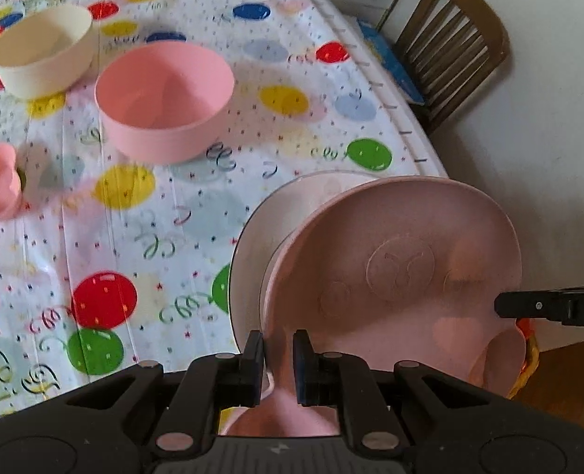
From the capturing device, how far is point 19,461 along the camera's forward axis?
3.9 centimetres

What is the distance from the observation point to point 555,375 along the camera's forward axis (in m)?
0.83

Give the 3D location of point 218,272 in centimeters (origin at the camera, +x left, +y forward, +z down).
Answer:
(5.4, 25.5, 2.6)

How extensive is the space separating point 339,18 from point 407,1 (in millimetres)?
847

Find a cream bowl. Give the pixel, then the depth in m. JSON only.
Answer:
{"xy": [44, 51], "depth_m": 0.282}

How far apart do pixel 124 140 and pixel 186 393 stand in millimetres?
216

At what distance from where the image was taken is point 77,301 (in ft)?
0.70

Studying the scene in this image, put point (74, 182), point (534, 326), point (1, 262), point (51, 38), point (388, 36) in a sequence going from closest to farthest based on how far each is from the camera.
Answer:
point (1, 262) < point (74, 182) < point (51, 38) < point (534, 326) < point (388, 36)

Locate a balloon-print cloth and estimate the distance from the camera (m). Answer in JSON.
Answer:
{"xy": [104, 299], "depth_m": 0.221}

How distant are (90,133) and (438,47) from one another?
1.07 metres

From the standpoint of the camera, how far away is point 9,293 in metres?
0.20

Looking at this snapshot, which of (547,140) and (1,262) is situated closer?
(1,262)

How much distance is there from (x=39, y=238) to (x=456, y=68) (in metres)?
1.06

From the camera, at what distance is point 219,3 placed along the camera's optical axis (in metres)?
0.40

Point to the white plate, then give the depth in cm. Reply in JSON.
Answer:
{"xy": [256, 233], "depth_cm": 23.9}

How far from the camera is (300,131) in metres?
0.33

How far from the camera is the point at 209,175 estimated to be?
0.29 m

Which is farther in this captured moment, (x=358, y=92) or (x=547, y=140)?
(x=547, y=140)

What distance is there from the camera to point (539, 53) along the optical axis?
2.211 ft

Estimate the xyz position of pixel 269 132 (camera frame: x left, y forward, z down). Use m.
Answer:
(0.021, 0.322, -0.100)

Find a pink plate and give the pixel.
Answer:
(399, 271)
